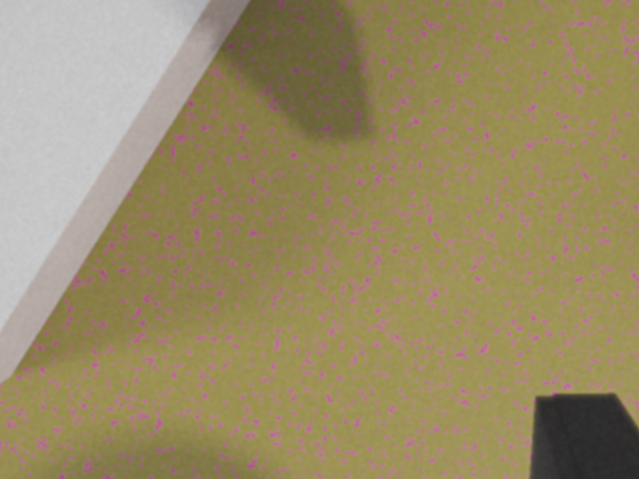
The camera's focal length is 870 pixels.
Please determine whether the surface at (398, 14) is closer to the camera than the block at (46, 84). Nope
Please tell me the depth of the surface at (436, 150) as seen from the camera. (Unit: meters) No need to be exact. Roughly 0.18 meters
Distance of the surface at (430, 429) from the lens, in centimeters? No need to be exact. Roughly 19 centimeters
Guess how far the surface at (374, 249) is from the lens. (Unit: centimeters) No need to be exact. Roughly 19 centimeters
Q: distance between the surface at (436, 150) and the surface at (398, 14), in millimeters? Roughly 29 millimeters
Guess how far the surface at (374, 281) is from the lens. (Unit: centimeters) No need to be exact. Roughly 19 centimeters
